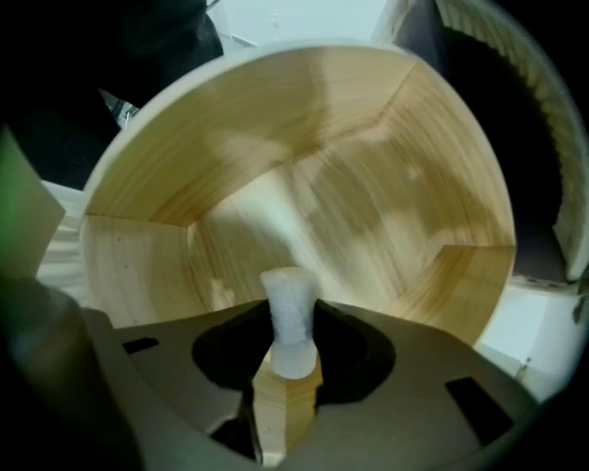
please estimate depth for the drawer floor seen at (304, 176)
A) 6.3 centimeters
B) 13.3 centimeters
B)
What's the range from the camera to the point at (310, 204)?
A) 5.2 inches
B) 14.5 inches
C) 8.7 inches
A)
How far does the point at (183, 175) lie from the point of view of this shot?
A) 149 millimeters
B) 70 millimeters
B)
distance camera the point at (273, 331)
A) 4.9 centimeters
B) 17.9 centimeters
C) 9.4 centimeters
C)
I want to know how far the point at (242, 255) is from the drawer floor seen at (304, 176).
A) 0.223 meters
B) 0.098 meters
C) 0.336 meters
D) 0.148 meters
B)
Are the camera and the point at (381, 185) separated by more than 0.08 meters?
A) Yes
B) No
A)
